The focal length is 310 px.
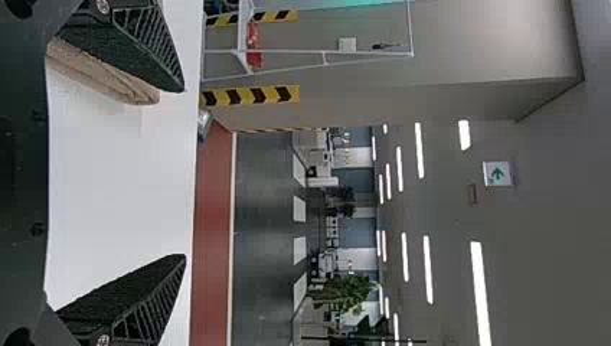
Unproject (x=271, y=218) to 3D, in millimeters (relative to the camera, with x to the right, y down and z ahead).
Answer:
(-599, 725, 4865)

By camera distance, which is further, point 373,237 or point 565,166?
point 373,237

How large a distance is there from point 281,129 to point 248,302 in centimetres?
211.4

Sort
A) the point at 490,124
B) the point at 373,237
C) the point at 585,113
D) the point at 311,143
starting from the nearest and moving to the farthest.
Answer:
the point at 585,113 < the point at 490,124 < the point at 311,143 < the point at 373,237

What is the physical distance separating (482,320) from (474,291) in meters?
0.376

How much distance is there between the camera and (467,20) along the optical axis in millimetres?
2189

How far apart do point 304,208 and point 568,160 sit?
21.656 feet

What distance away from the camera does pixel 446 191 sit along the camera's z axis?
195.39 inches

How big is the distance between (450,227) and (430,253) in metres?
1.369

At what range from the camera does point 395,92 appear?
2.261 metres

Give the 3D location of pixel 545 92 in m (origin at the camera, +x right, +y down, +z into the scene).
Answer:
(1.703, -0.570, 2.244)

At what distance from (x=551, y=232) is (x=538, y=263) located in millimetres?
329

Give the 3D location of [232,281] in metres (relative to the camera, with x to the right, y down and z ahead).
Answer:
(-0.801, 1.140, 3.227)

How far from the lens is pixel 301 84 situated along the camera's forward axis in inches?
89.10

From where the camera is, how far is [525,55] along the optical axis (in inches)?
82.49

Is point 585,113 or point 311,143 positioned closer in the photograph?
point 585,113

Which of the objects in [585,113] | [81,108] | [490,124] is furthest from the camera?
[490,124]

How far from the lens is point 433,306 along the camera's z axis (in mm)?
5851

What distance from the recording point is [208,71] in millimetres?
2330

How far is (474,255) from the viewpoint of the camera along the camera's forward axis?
12.178 feet

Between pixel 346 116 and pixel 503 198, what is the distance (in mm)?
1842

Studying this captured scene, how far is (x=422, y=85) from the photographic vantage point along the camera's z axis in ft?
7.070
